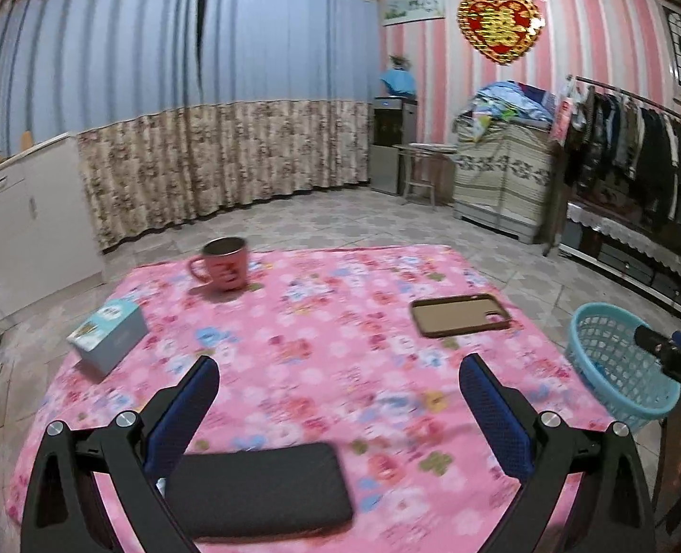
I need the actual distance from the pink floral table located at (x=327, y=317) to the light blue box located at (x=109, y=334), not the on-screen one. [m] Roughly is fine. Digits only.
0.30
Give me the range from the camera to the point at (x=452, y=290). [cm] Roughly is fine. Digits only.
45
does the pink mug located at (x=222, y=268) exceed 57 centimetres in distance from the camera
No
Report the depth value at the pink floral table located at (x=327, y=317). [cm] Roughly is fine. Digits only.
40
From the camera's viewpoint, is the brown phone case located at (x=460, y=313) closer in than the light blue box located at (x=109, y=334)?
No
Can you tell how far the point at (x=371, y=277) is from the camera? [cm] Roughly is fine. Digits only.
49
